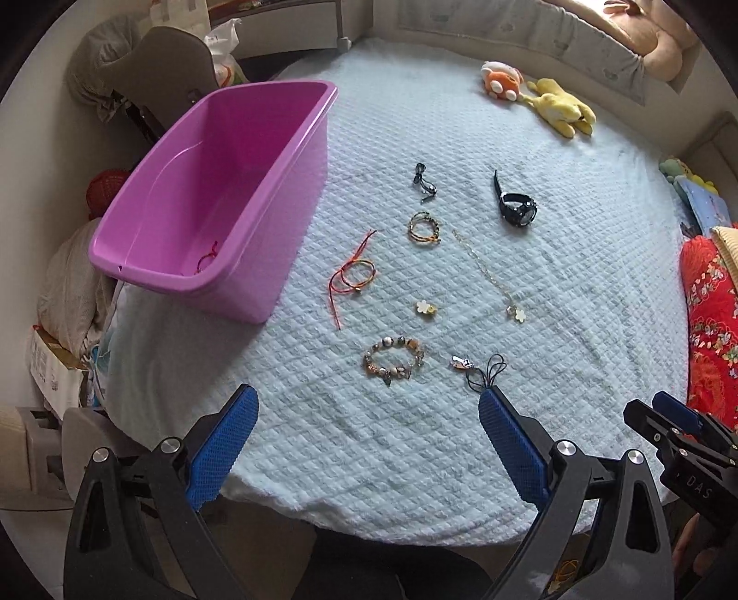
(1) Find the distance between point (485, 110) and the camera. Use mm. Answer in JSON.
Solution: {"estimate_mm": 573}
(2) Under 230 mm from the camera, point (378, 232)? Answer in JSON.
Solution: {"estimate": false}
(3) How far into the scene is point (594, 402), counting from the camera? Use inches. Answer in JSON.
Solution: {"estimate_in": 13.0}
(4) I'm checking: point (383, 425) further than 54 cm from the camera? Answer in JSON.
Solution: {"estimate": false}
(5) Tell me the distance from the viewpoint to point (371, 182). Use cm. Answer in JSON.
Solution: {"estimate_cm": 46.5}
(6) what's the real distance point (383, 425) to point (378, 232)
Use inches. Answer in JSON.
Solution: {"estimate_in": 11.0}
